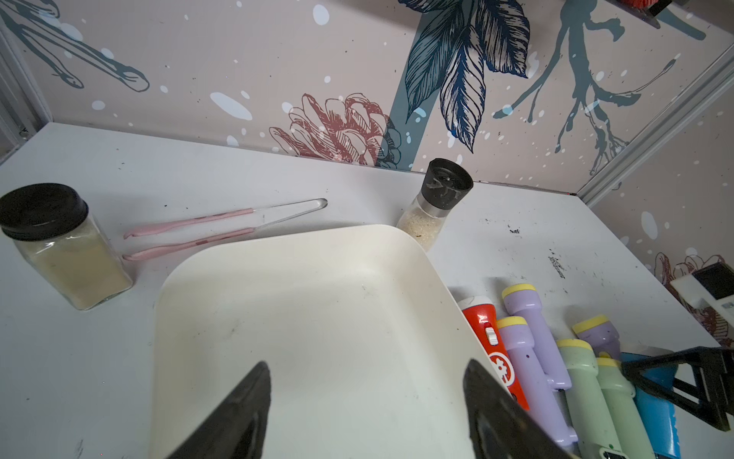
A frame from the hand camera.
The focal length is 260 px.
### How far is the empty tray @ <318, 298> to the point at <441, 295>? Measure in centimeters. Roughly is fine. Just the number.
14

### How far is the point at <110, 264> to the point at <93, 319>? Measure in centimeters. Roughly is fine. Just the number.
5

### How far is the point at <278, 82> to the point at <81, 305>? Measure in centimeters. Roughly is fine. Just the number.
36

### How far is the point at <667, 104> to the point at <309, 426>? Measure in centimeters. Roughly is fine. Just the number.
93

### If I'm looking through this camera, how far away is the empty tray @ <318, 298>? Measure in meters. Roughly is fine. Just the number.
0.30

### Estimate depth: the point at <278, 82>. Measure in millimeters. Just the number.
424

